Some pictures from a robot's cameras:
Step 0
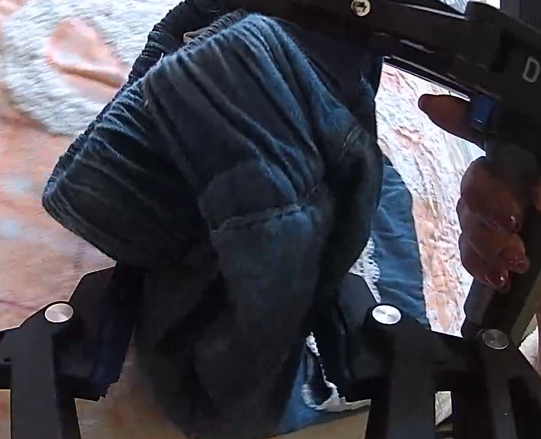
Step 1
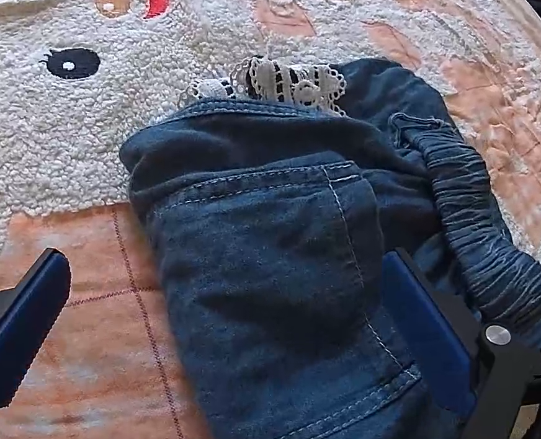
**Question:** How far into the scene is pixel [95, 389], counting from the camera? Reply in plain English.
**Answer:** It's 127 mm away.

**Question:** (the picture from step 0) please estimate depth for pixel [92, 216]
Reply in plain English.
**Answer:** 92 mm or so.

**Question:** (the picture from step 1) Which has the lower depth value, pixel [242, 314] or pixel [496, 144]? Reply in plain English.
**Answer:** It looks like pixel [242, 314] is nearer.

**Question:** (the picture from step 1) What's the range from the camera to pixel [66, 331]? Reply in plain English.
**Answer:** I'd estimate 132 mm.

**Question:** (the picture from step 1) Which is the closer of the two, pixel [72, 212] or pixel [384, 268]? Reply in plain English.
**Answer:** Pixel [384, 268] is in front.

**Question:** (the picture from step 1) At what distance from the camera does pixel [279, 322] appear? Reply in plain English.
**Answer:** Roughly 125 mm.

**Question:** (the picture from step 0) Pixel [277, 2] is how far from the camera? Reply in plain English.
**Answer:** 92 mm.

